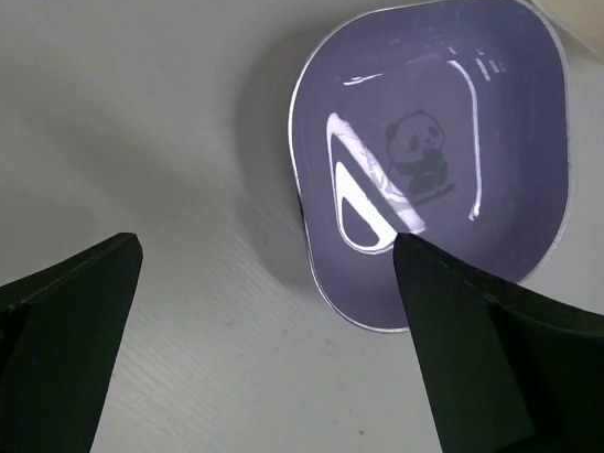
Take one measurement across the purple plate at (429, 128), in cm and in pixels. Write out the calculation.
Physical size ≈ 13.6 cm
Edge pixels: (298, 186), (566, 139)
Size in pixels = sqrt((566 - 298)^2 + (186 - 139)^2) = 272 px
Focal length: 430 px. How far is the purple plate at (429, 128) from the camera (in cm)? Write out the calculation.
Distance = focal length * physical size / size in pixels = 430 * 13.6 / 272 = 21.5 cm
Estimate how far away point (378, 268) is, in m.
0.225
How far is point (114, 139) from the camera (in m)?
0.181
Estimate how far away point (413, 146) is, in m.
0.222
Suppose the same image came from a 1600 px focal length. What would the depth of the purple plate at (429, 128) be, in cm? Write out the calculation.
Distance = focal length * physical size / size in pixels = 1600 * 13.6 / 272 = 80.0 cm
